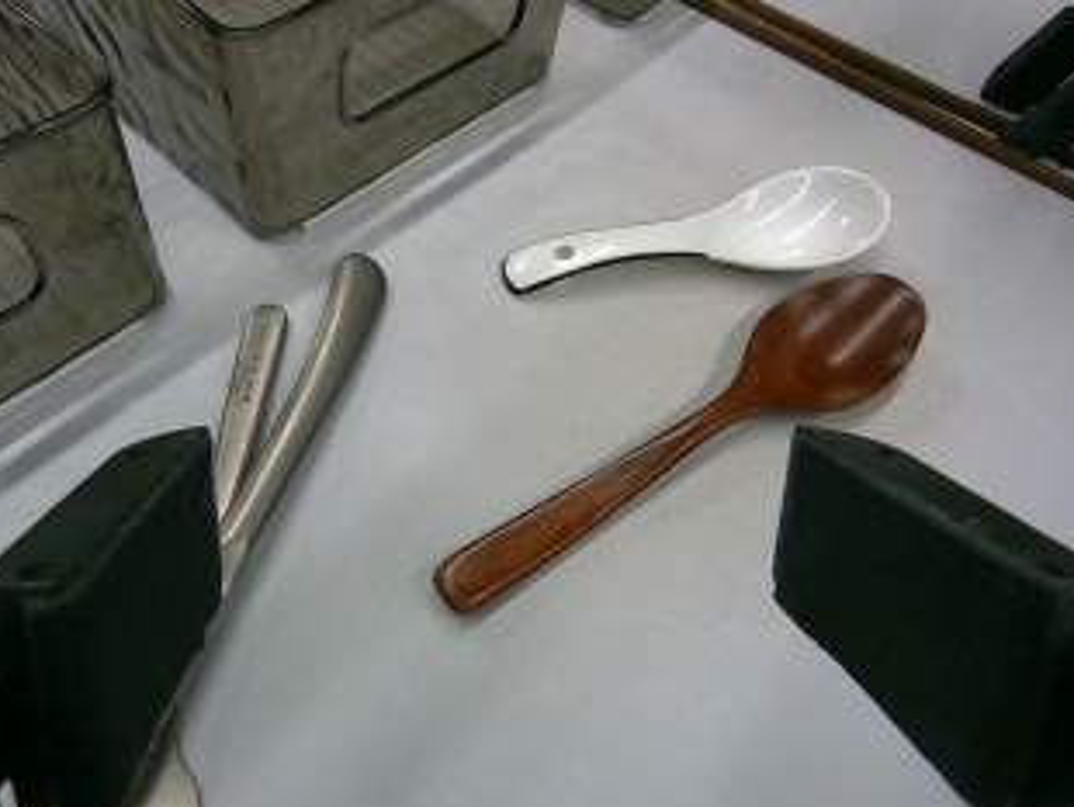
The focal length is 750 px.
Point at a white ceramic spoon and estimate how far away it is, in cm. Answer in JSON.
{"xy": [729, 226], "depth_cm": 25.9}
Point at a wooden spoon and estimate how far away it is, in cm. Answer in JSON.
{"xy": [694, 434], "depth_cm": 22.1}
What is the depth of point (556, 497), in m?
0.211
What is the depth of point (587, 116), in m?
0.302
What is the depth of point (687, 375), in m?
0.241
